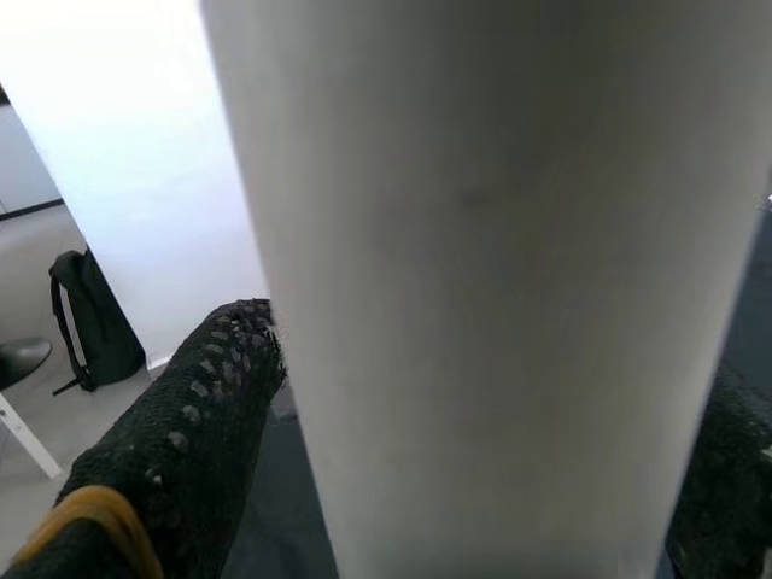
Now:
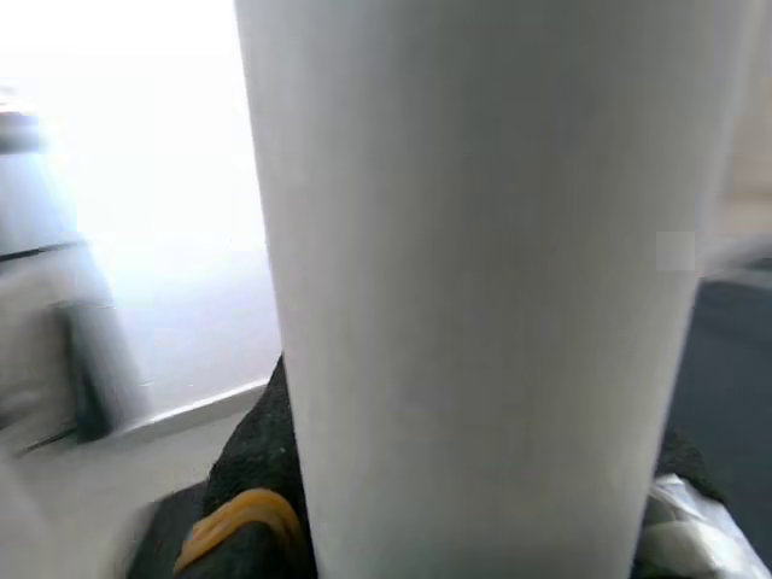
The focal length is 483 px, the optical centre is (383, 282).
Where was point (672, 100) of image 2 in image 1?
out of view
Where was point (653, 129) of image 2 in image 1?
out of view
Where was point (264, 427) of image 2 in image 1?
on the gripper
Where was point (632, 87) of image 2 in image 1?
out of view
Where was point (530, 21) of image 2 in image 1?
out of view
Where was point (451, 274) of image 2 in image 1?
out of view
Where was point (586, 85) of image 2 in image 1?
out of view
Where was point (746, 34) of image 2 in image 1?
out of view
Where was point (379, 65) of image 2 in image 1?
out of view
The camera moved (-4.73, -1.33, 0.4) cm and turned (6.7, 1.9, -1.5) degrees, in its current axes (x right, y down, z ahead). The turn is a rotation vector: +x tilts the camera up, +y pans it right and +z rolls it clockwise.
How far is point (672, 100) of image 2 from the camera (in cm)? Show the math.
Match in image 1: out of view, so can't triangulate
Depth ~ 3.9 cm
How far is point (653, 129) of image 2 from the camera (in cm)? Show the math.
Match in image 1: out of view, so can't triangulate
Depth ~ 4.0 cm
